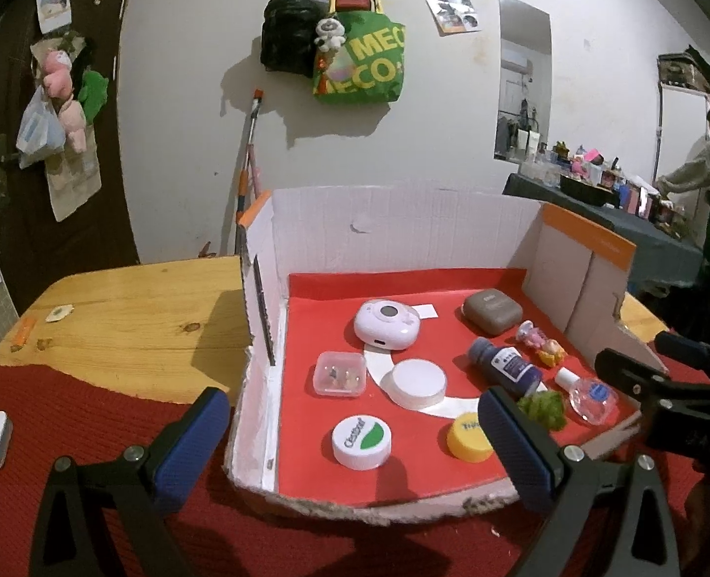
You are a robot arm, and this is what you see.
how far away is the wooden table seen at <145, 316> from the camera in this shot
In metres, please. about 0.272 metres
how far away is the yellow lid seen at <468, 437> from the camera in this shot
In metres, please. about 0.142 metres
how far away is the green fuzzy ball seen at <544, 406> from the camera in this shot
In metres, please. about 0.144 metres
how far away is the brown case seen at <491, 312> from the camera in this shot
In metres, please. about 0.247 metres
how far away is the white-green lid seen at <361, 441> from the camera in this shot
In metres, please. about 0.140 metres
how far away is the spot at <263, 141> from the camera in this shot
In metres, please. about 1.105 metres
